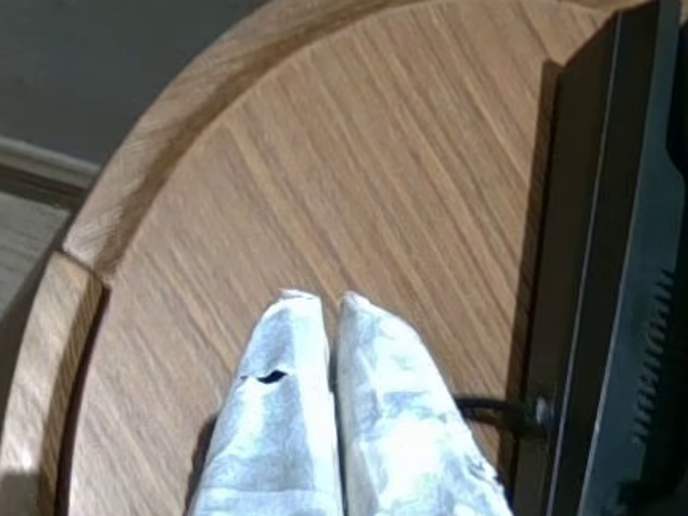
Tell me by how much the spot at (457,282) is farther from the camera than the spot at (164,346). Reply in plain English.
Answer: Seen from the camera, the spot at (457,282) lies further off than the spot at (164,346) by about 5.0 cm.
Tell me by how much the spot at (519,48) is farther from the camera than the spot at (645,56). Reply in plain English.
Answer: Seen from the camera, the spot at (519,48) lies further off than the spot at (645,56) by about 5.5 cm.
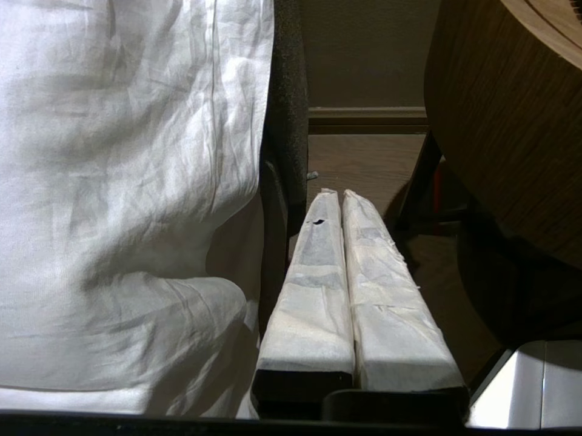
Tell me by how much the spot at (492,151) is farther from the camera than the spot at (99,74). Reply in plain English.
Answer: Seen from the camera, the spot at (492,151) lies further off than the spot at (99,74) by about 11.7 cm.
Tell me by how much the spot at (359,88) is farther from the camera than the spot at (172,29). Reply in plain English.
Answer: Seen from the camera, the spot at (359,88) lies further off than the spot at (172,29) by about 62.8 cm.
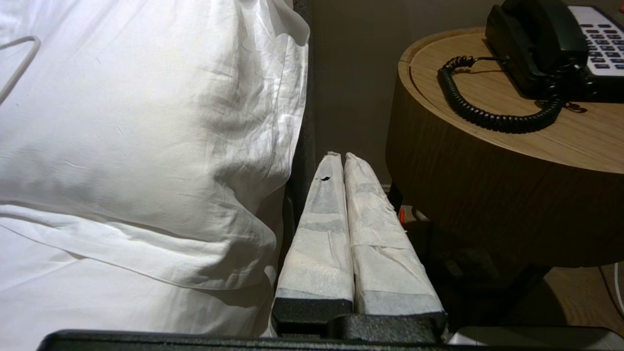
Tell me by how much the spot at (601,36) is farther from the camera than the spot at (501,142). Reply in plain English.
Answer: Seen from the camera, the spot at (601,36) lies further off than the spot at (501,142) by about 10.1 cm.
Tell me by how much the spot at (572,304) is farther from the camera than the spot at (150,263). Reply in plain English.
Answer: Seen from the camera, the spot at (572,304) lies further off than the spot at (150,263) by about 55.3 cm.
